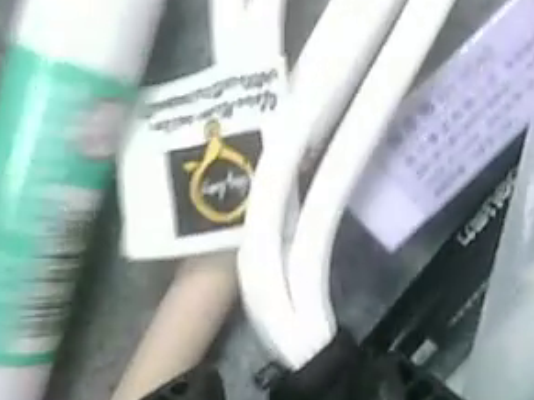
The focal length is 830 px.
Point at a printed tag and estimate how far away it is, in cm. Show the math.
Pixel: (191, 155)
Endpoints: (162, 258), (219, 66)
Size in the image = √((219 - 162)² + (258 - 66)²) = 200 px
Physical size ≈ 3.0 cm
Distance = focal length × physical size / size in the image = 830 × 3.0 / 200 = 12.4 cm
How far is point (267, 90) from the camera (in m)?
0.123
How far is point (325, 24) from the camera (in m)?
0.124
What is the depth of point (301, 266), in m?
0.123
